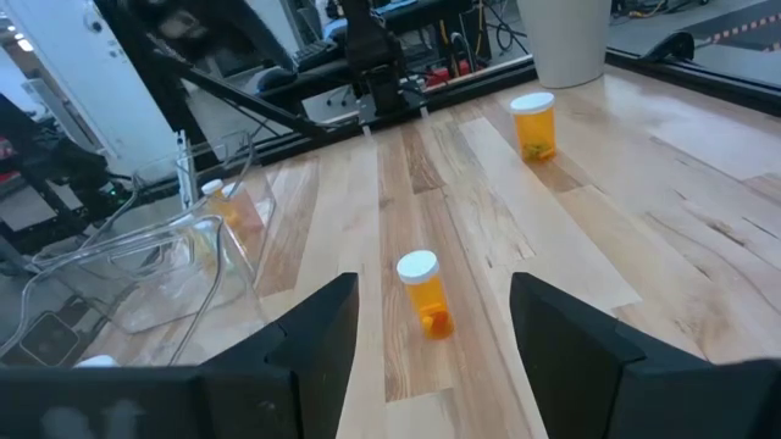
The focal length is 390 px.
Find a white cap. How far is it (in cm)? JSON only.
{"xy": [416, 267], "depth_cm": 27.2}
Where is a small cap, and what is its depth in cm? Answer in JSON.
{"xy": [215, 183], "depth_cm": 57.1}
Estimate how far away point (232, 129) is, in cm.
88.3
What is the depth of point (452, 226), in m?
0.444
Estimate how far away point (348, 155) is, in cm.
77.0
